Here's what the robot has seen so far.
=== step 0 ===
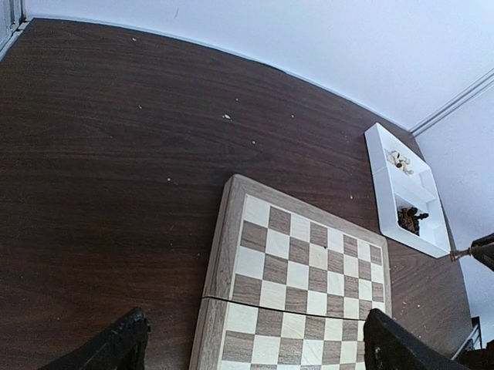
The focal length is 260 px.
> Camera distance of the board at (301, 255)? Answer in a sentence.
It's 29.8 centimeters away.
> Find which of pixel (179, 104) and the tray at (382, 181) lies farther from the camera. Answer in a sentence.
That's the tray at (382, 181).
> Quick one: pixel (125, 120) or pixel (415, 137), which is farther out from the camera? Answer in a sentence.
My answer is pixel (415, 137).
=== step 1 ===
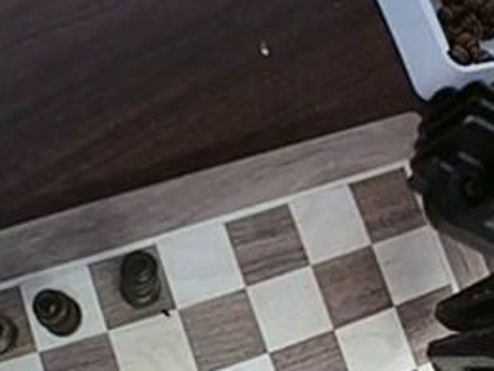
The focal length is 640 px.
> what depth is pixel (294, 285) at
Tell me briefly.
Somewhere near 27.4 centimeters.
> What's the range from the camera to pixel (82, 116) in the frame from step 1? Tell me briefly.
Looks like 30.9 centimeters.
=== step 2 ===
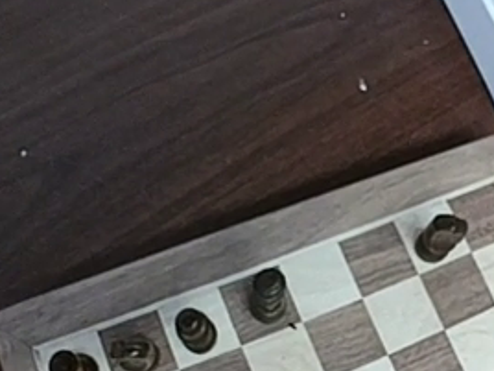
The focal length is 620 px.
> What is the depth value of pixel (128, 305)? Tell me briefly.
Estimated at 28.6 centimeters.
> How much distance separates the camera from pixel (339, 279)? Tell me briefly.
Looks like 29.0 centimeters.
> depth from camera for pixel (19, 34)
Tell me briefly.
Around 37.4 centimeters.
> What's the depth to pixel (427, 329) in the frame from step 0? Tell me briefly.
Depth: 40.7 centimeters.
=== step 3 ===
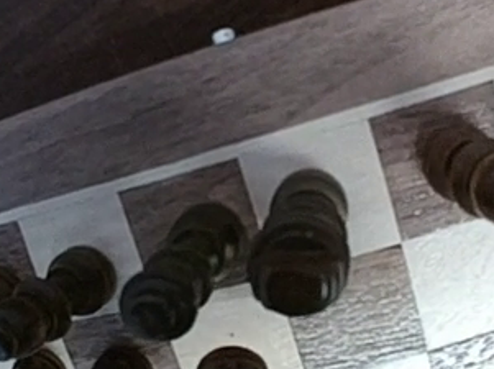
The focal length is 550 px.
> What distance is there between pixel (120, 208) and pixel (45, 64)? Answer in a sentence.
I get 5.5 centimeters.
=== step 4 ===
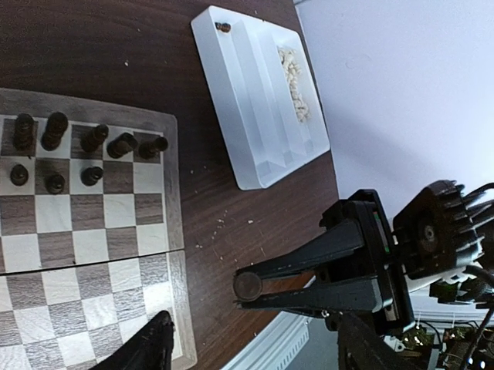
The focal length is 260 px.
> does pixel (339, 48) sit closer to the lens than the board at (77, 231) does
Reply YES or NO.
NO
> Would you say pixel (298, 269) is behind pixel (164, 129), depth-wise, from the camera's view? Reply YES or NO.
NO
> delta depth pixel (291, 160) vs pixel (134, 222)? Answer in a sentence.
That's about 24.3 centimeters.
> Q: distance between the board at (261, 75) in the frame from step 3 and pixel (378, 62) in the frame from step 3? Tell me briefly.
Best guess: 2.6 centimeters.
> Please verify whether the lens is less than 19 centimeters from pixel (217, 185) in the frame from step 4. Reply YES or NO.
NO
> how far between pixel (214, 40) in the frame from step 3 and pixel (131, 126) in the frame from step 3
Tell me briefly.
Roughly 3.6 centimeters.
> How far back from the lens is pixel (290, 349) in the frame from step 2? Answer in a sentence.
The depth is 27.8 centimeters.
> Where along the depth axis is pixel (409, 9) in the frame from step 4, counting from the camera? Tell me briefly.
47.7 centimeters, roughly.
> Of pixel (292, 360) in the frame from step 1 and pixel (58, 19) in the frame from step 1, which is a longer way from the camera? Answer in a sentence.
The farther one is pixel (58, 19) in the frame from step 1.
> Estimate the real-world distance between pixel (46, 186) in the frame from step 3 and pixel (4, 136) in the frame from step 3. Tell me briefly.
Approximately 1.7 centimeters.
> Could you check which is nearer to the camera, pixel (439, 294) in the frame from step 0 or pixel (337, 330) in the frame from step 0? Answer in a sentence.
The closer one is pixel (337, 330) in the frame from step 0.
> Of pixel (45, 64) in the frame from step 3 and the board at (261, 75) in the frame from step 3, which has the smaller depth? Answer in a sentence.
Pretty sure it's the board at (261, 75) in the frame from step 3.
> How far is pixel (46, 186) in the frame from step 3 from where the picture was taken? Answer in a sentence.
I'd estimate 13.4 centimeters.
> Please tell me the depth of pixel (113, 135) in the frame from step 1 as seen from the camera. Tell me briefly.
About 30.8 centimeters from the camera.
